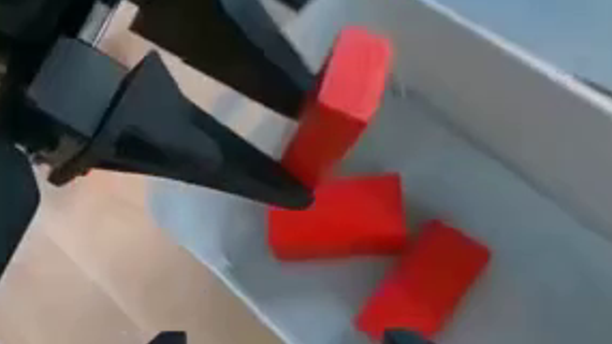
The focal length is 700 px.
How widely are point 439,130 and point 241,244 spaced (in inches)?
4.47

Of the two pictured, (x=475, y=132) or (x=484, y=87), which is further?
(x=475, y=132)

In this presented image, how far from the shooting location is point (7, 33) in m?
0.17

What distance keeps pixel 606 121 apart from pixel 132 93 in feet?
0.59

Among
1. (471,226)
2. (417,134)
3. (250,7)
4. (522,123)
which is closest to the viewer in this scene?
(250,7)

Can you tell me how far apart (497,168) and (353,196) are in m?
0.08

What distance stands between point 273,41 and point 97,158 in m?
0.08

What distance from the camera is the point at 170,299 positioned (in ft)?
1.14

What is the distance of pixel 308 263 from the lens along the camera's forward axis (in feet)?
1.13

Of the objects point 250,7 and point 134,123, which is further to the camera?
point 250,7

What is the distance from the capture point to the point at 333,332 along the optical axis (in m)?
0.33

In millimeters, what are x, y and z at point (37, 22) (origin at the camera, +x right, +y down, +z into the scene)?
(-65, -36, 165)

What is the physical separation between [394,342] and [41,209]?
1.069 ft

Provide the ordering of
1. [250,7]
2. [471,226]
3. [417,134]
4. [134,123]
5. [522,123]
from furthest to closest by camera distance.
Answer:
[417,134] → [471,226] → [522,123] → [250,7] → [134,123]

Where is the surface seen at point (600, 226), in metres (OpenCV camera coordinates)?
(0.129, 0.025, 0.323)

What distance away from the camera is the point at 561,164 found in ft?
1.02

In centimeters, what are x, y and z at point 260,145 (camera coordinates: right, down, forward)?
(-2.2, -1.2, 32.5)

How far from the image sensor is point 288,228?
320 millimetres

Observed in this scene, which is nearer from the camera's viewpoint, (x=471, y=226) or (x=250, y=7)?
(x=250, y=7)

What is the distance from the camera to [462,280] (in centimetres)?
31.3

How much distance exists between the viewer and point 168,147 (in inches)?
7.56

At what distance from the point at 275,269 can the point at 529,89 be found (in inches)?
5.56

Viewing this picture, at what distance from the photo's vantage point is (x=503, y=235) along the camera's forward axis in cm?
33.3
